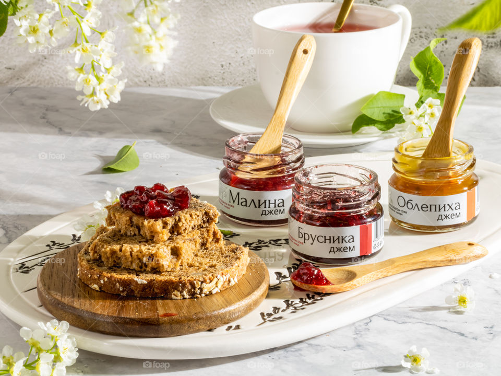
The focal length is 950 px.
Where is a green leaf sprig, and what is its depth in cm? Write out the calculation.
Location: (394, 102)
Opposite edges: (352, 132), (444, 39)
Span in pixels = sqrt((444 - 352)**2 + (132 - 39)**2) = 131 px
Real span ~ 8.0 cm
Distance = focal length * real span / span in pixels = 950 * 8.0 / 131 = 58.0 cm
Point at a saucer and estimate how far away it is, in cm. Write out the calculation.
Location: (260, 113)
Opposite edges: (210, 110), (393, 135)
Span in pixels = sqrt((393 - 210)**2 + (135 - 110)**2) = 185 px
Real span ~ 12.2 cm
Distance = focal length * real span / span in pixels = 950 * 12.2 / 185 = 62.6 cm
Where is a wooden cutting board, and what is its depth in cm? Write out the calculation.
Location: (145, 309)
Opposite edges: (38, 297), (258, 305)
Span in pixels = sqrt((258 - 38)**2 + (305 - 297)**2) = 220 px
Real span ~ 9.2 cm
Distance = focal length * real span / span in pixels = 950 * 9.2 / 220 = 39.7 cm
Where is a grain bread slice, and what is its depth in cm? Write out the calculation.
Location: (170, 282)
Opposite edges: (82, 281), (245, 268)
Span in pixels = sqrt((245 - 82)**2 + (281 - 268)**2) = 164 px
Real span ~ 7.0 cm
Distance = focal length * real span / span in pixels = 950 * 7.0 / 164 = 40.5 cm
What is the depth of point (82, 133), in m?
0.667
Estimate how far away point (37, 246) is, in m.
0.463
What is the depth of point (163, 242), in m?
0.424
